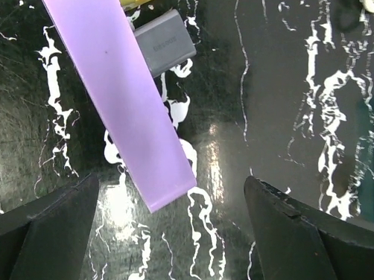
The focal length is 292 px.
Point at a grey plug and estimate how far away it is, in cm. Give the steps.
Pixel: (165, 40)
Edges: (153, 20), (175, 64)
Apparent size = √((175 - 153)² + (64 - 20)²) = 49 px
Real size ≈ 2.7 cm
Distance from the camera = focal length · real size / apparent size = 292 · 2.7 / 49 = 16.1 cm
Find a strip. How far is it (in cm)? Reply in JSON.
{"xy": [114, 78], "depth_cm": 13.7}
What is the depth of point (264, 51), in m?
0.213
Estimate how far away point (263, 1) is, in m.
0.205
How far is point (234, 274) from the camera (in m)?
0.245
